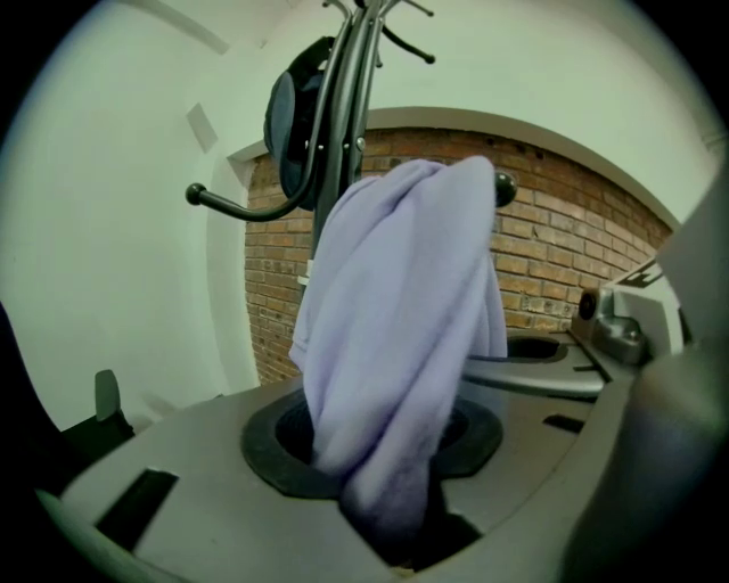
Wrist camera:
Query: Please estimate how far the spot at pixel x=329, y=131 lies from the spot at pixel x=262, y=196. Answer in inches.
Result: approx. 30.3 in
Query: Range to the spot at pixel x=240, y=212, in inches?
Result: approx. 5.0 in
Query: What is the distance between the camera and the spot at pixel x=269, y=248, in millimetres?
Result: approx. 696 mm
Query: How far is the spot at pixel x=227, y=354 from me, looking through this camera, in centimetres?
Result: approx. 71.5 cm
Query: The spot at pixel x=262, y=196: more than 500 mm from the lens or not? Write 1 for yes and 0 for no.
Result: 1
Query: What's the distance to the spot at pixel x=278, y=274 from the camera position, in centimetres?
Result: approx. 70.1 cm
